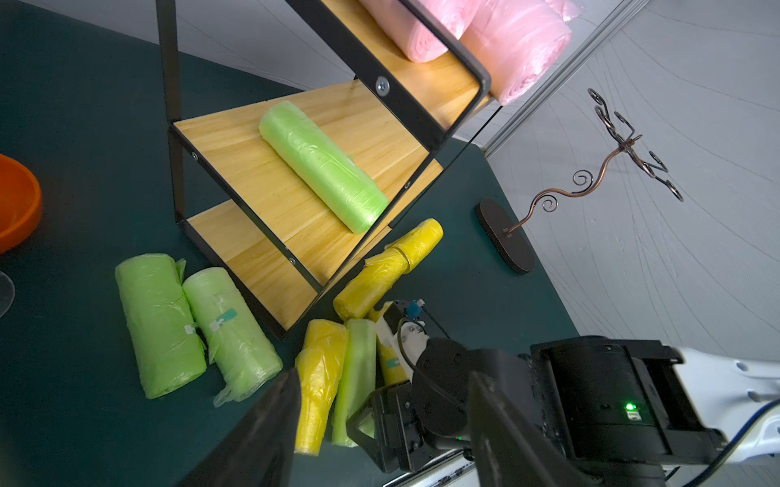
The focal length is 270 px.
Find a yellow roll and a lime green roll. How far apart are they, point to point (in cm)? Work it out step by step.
Yellow roll: at (321, 357), depth ≈ 32.7 cm
Lime green roll: at (350, 193), depth ≈ 26.2 cm
Gap across the image ≈ 18.0 cm
Depth gap = 32.7 − 26.2 = 6.5 cm
Straight-line distance = √(gap across the image² + depth gap²) = √(18.0² + 6.5²) = 19.1 cm
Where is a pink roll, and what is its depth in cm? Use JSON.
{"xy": [516, 36], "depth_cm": 14.8}
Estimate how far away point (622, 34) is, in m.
0.70
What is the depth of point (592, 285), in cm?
71.6
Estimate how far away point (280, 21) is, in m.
0.54
